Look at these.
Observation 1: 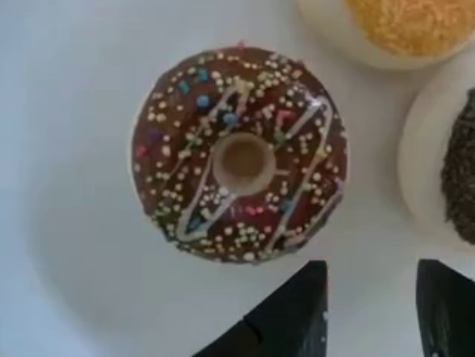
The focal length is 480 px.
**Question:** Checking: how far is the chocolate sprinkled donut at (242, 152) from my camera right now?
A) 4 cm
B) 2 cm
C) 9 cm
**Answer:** C

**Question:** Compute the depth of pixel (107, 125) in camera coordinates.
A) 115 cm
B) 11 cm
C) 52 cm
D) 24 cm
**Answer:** B

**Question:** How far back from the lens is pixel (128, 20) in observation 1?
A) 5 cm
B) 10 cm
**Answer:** B

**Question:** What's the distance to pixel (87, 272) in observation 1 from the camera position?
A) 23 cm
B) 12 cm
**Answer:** B

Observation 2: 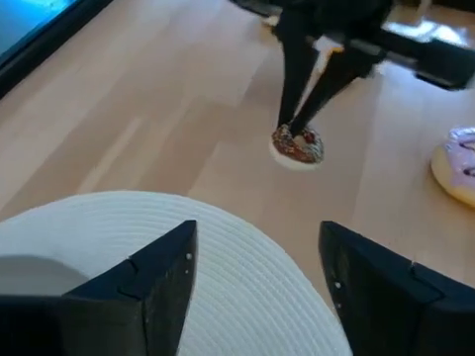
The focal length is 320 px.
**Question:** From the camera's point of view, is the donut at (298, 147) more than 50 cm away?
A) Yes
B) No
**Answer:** B

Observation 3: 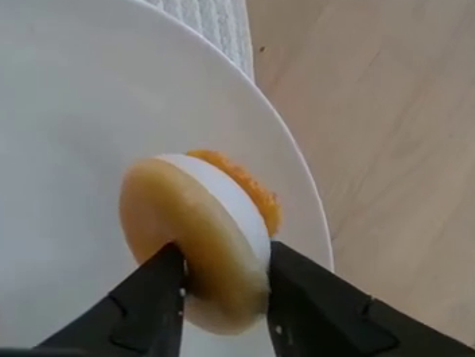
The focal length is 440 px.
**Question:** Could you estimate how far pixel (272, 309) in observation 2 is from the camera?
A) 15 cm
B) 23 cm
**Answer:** B

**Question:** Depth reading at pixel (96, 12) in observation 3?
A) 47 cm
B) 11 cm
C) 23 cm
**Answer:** B

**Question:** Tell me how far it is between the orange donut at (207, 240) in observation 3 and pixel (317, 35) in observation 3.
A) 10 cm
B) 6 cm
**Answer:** A

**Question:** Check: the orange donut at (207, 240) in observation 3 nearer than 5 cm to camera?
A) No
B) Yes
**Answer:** A

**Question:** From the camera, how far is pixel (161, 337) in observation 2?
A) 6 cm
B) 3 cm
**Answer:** A

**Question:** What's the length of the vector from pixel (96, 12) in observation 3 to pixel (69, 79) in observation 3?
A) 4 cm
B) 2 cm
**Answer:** B

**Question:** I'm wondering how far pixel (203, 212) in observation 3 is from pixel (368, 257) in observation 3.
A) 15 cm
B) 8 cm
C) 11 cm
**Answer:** C

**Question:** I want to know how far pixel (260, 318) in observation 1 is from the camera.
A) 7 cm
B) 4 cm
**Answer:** A

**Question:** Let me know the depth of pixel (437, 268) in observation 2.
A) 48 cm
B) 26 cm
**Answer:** B

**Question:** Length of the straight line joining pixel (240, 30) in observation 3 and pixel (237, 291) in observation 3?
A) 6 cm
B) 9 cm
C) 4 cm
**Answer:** B

